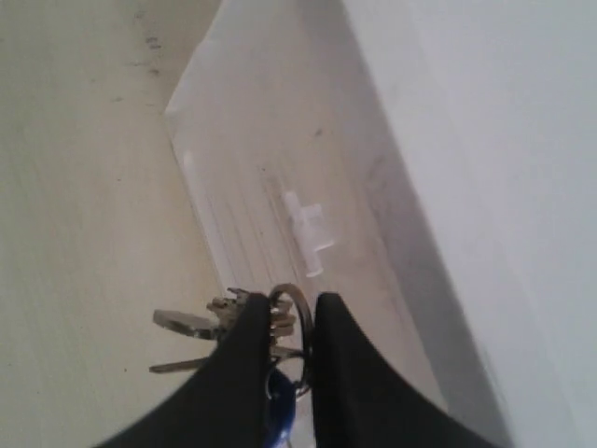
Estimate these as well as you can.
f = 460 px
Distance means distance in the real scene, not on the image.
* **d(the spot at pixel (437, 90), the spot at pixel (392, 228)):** 3.5 centimeters
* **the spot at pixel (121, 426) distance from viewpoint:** 27.1 centimeters
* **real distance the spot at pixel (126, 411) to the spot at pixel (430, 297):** 23.6 centimeters
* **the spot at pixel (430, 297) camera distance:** 10.4 centimeters
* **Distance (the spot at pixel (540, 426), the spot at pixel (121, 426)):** 24.5 centimeters
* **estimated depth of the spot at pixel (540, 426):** 10.0 centimeters
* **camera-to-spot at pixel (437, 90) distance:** 11.2 centimeters
